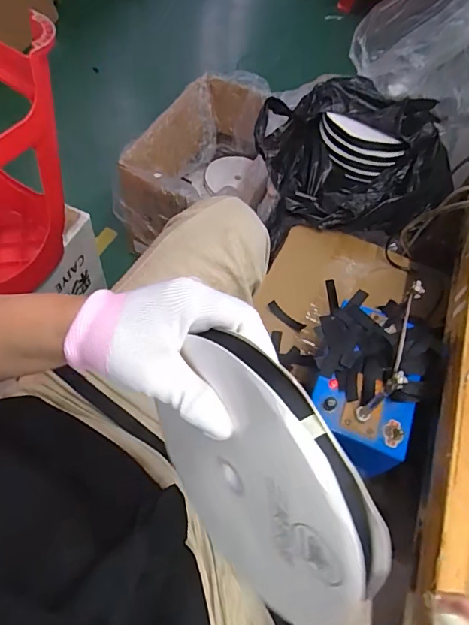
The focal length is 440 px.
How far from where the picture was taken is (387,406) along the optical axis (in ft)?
1.615

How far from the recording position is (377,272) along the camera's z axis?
0.785m

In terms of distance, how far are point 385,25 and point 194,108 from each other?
651mm

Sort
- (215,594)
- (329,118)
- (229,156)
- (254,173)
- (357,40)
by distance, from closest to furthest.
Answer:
(215,594) < (357,40) < (329,118) < (254,173) < (229,156)

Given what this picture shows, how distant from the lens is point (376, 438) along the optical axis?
18.67 inches

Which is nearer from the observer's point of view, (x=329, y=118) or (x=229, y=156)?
(x=329, y=118)

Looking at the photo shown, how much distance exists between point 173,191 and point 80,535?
89.2cm

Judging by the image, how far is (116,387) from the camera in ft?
1.512

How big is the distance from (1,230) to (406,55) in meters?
0.820

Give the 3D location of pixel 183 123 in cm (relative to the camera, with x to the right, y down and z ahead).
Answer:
(-14.2, -53.0, 122.1)

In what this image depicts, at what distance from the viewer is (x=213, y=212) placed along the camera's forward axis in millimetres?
544

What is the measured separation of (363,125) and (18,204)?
0.726 metres

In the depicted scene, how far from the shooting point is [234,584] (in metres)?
0.405

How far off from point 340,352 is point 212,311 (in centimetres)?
30.3

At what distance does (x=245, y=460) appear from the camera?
0.257 meters

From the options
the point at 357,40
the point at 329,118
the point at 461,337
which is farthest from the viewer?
the point at 329,118

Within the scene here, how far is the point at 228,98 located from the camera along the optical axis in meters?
1.302

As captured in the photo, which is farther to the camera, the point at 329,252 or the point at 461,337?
the point at 329,252

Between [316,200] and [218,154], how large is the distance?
2.396ft

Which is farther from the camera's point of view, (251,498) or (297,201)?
(297,201)

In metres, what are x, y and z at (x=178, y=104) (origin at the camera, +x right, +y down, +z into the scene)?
(-0.153, -0.566, 1.186)

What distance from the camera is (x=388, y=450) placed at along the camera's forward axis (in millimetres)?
472

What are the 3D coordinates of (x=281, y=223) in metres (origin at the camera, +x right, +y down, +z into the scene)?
(0.089, -0.170, 0.829)
